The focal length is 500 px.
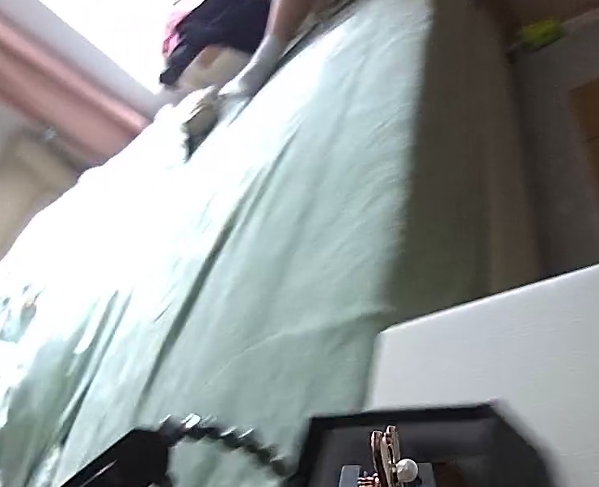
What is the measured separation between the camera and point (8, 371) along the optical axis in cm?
88.9

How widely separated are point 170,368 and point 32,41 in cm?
195.2

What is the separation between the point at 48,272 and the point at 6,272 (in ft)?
0.760

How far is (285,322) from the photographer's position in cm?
44.7

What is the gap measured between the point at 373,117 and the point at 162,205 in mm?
883

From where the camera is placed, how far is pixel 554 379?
0.707ft

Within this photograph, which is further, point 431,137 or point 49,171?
point 49,171

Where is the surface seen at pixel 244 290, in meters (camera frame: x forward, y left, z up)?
(0.567, 0.063, -0.051)

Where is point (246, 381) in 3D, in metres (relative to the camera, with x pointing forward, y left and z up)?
(0.429, 0.048, -0.120)

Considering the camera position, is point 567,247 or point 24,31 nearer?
point 567,247

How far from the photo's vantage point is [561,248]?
32.57 inches

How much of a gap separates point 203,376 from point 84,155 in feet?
6.831

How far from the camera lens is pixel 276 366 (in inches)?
16.19

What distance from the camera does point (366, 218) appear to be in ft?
1.545

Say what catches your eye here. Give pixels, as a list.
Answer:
- pearl (409, 471)

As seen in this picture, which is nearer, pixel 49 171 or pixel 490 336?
pixel 490 336

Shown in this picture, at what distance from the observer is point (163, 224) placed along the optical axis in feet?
3.959

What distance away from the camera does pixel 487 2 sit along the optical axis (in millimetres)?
1378
